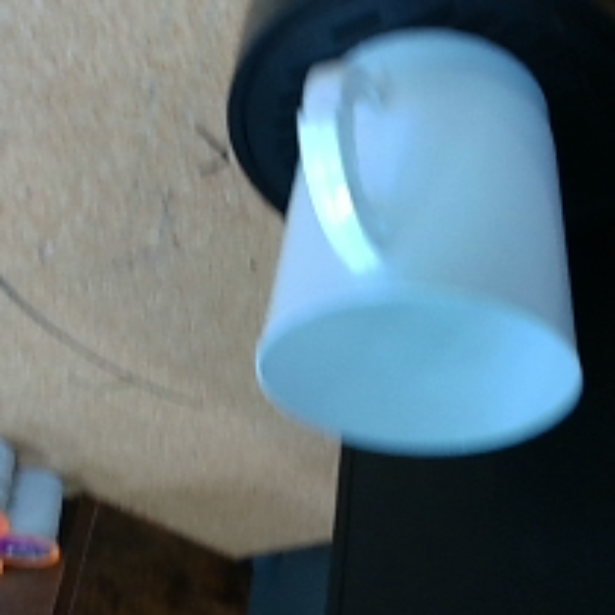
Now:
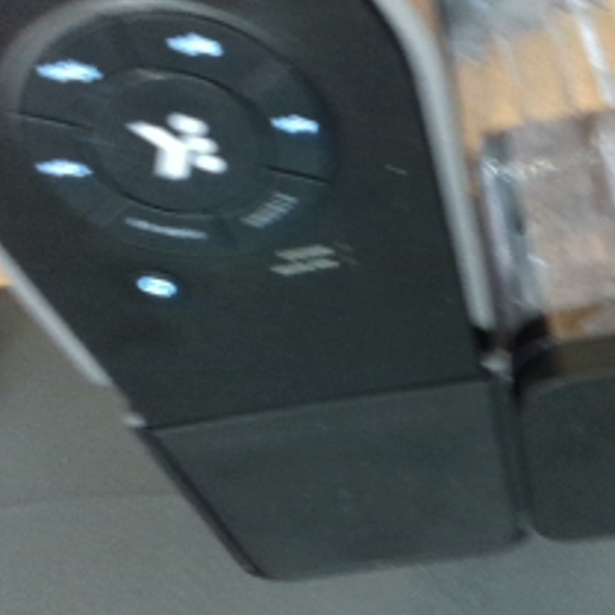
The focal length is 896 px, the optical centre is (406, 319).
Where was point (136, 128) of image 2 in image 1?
out of view
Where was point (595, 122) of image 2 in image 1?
out of view
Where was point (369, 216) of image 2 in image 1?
out of view
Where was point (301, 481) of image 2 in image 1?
out of view
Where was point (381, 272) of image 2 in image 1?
out of view
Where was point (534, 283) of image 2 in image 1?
out of view
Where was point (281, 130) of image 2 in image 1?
out of view
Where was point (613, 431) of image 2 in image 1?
out of view
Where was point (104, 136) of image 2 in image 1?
out of view
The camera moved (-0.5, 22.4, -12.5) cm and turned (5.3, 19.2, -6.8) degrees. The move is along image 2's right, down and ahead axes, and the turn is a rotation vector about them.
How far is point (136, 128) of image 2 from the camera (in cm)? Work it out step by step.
Same point in image 1: out of view, so can't triangulate
Depth ≈ 19.2 cm
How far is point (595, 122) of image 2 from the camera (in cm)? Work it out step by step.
Same point in image 1: out of view, so can't triangulate
Depth ≈ 35.5 cm
